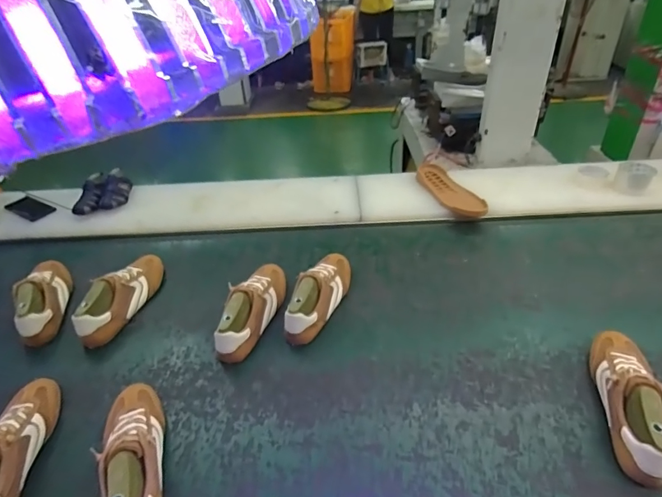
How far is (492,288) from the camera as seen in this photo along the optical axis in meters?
1.004

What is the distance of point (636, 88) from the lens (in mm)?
1522

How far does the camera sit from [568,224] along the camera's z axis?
1132mm

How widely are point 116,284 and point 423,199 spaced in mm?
821

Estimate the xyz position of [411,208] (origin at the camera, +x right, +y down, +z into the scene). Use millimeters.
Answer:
(229, -114, 1204)

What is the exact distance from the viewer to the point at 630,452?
24.53 inches

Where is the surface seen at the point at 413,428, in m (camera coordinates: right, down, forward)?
(0.140, 0.306, 0.716)

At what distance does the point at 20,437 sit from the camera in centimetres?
67.3

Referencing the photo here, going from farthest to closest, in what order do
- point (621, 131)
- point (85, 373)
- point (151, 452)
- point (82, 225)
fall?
point (621, 131), point (82, 225), point (85, 373), point (151, 452)

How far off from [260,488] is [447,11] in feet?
5.907

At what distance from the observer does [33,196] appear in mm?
1280

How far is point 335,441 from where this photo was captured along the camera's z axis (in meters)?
0.701

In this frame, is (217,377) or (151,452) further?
(217,377)

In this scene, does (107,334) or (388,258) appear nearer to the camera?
(107,334)

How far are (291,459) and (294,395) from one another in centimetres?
11.8

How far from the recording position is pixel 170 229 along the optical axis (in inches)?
50.28

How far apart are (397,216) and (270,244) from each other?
36.6 centimetres

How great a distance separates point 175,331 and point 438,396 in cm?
56.7

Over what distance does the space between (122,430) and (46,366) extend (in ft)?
1.108

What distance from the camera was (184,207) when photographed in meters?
1.289

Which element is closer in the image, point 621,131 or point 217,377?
point 217,377

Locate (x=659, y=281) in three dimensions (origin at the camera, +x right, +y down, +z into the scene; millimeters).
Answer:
(743, 76, 948)

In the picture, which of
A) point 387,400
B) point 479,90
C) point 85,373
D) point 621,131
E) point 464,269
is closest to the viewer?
point 387,400
